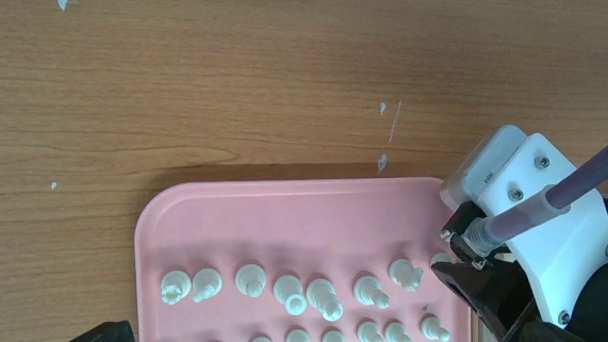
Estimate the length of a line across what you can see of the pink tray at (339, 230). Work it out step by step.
Real span: about 22.2 cm
Edges: (139, 321), (469, 314)
Span in pixels = sqrt((469 - 139)^2 + (321 - 314)^2) = 330 px
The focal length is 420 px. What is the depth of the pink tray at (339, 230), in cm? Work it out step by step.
Distance from the camera = focal length * real span / span in pixels = 420 * 22.2 / 330 = 28.3 cm
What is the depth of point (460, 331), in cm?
30.1
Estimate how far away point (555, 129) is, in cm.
32.2
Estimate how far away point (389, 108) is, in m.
0.291
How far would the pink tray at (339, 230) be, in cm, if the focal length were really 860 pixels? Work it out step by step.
Distance from the camera = focal length * real span / span in pixels = 860 * 22.2 / 330 = 57.9 cm
